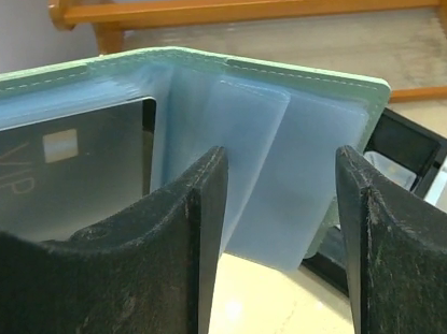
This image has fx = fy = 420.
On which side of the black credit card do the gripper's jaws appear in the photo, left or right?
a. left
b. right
b
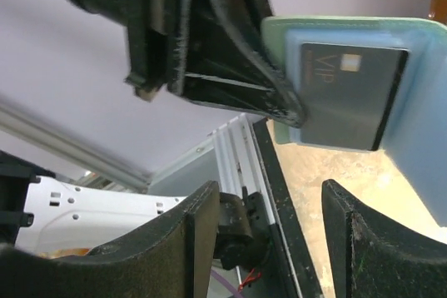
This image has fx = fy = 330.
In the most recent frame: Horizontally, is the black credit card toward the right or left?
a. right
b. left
a
